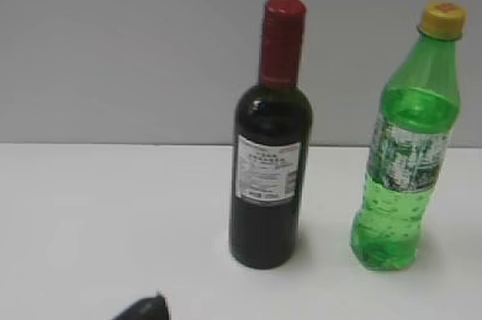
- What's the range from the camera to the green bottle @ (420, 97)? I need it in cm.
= 44.0
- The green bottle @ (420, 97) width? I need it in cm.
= 5.5
